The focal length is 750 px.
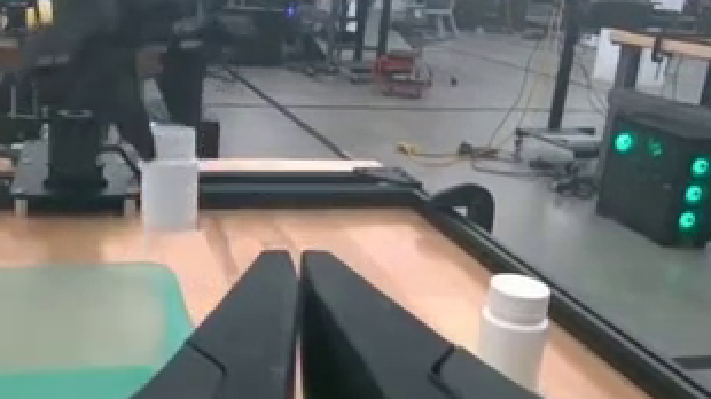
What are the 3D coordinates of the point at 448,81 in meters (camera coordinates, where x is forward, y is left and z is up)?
(5.307, -0.615, 0.821)

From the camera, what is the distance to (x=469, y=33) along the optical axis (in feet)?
18.484

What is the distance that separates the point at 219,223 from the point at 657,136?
3.278 meters

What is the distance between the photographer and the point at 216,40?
0.543 meters

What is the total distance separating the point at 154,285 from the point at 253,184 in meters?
0.364

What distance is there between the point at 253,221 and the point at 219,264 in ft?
0.417

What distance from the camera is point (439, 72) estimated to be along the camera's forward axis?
536.9 centimetres

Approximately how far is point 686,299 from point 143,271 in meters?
2.926

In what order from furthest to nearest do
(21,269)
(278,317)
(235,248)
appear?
(235,248) → (21,269) → (278,317)

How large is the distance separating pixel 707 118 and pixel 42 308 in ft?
12.343

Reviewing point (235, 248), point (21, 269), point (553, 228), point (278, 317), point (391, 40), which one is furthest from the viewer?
point (391, 40)

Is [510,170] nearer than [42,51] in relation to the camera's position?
No

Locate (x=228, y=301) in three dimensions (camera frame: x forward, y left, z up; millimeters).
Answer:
(84, 15, -12)

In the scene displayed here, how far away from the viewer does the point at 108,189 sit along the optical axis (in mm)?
727

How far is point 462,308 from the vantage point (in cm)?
61.2

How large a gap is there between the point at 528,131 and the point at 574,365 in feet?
13.464

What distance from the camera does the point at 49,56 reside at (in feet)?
1.559

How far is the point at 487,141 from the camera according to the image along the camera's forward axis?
4.436 m

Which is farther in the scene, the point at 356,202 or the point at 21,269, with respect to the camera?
the point at 356,202

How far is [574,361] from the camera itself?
553 millimetres

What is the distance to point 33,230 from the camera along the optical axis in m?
0.656

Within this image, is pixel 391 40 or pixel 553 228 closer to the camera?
pixel 553 228

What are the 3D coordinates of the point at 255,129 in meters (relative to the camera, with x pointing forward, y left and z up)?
(3.965, 0.547, 0.377)
